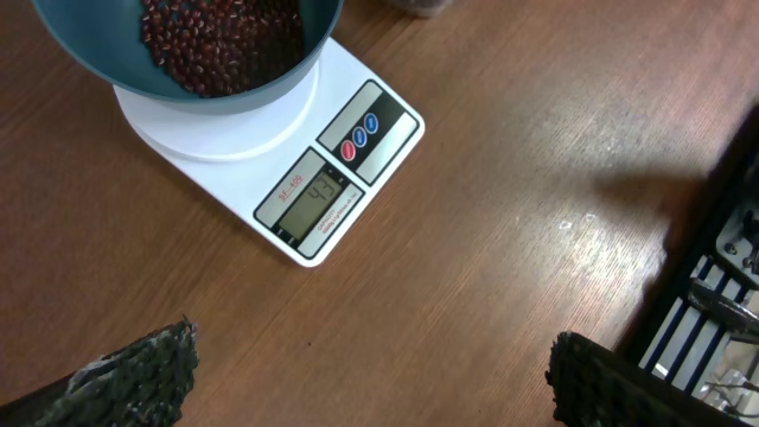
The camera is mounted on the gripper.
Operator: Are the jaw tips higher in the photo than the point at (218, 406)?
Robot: yes
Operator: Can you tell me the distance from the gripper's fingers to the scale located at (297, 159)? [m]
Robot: 0.217 metres
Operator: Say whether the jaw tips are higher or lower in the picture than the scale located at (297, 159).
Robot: lower
